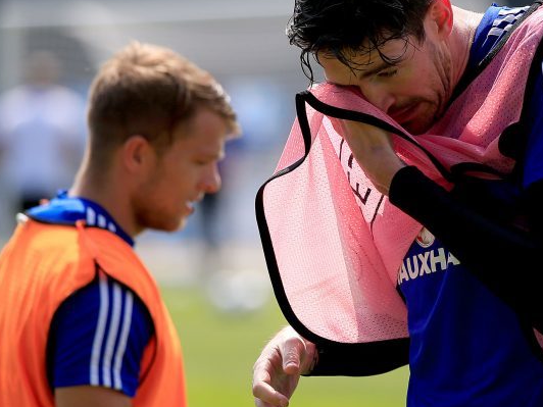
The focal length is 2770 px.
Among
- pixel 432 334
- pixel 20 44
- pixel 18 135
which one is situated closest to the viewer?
pixel 432 334

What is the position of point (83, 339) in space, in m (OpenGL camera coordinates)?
(-0.38, -0.28, -5.62)

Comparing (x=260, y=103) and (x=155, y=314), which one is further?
(x=260, y=103)

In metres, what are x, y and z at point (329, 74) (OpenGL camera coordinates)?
(0.11, 0.24, -5.19)

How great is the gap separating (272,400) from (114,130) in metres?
0.99

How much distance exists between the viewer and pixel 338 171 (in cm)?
596

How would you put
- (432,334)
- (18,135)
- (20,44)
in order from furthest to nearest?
1. (20,44)
2. (18,135)
3. (432,334)

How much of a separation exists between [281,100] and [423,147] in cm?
4172

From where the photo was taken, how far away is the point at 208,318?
108 feet

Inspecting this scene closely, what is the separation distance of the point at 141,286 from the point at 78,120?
27.4 m

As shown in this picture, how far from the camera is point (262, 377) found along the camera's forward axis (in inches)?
225

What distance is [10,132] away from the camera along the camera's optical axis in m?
33.0

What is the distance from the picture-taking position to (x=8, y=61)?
43.8 meters

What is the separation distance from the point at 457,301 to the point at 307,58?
1.84ft

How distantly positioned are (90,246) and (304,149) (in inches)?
19.7

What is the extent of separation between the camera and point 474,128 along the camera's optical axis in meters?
5.11

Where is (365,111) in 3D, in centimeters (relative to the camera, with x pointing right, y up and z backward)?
(17, 17, -504)

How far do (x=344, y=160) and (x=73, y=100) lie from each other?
28.6 m

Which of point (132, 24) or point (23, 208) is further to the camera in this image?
point (132, 24)

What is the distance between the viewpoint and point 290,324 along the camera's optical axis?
596 cm

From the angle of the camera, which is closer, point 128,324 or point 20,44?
point 128,324

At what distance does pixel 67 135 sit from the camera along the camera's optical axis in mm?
32594

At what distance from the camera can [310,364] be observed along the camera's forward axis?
601cm
